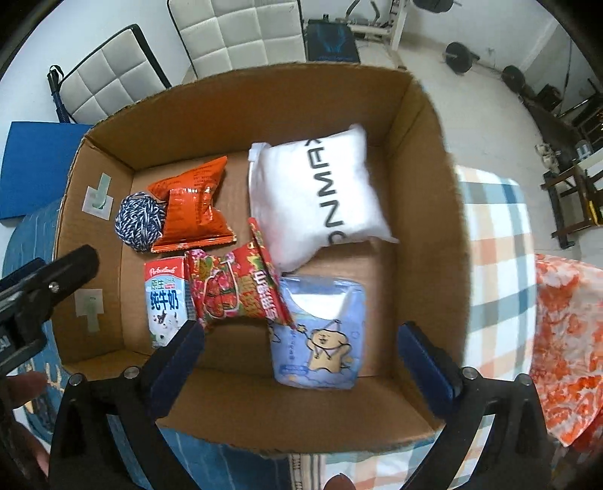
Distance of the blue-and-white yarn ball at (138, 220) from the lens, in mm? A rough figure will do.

Looks like 180 mm.

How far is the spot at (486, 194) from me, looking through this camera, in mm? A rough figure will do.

Looks like 177 mm.

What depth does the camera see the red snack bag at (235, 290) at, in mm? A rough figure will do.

168 mm, roughly.

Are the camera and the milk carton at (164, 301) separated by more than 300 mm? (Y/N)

N.

